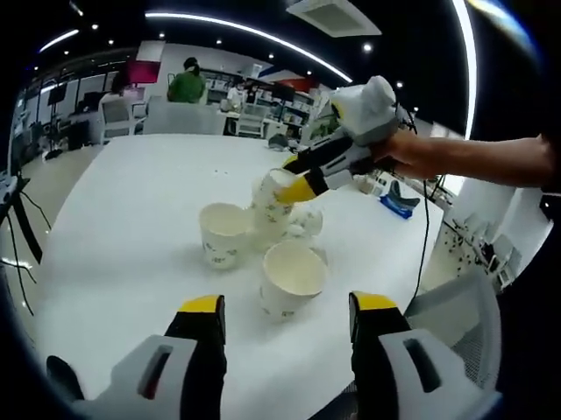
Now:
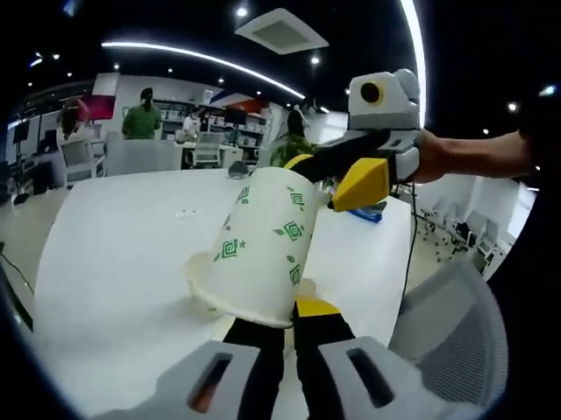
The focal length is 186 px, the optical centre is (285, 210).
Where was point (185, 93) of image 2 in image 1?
[233, 65]
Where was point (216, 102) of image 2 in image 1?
[264, 77]
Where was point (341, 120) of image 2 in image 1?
hidden
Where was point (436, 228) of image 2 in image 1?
[463, 243]
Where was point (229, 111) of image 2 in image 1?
[277, 87]
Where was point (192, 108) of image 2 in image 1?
[239, 79]
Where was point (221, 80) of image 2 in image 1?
[271, 56]
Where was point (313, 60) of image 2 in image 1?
[365, 47]
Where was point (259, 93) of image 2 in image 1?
[309, 73]
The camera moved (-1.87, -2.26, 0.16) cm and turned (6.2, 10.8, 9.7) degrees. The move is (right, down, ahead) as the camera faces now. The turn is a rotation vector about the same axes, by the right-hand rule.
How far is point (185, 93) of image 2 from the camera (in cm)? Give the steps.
Same point in image 1: (233, 65)
Lens distortion: too large to triangulate
Depth by eye ≈ 380.1 cm
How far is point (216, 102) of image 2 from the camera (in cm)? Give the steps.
Same point in image 1: (264, 77)
Lens distortion: too large to triangulate
Depth by eye ≈ 468.3 cm
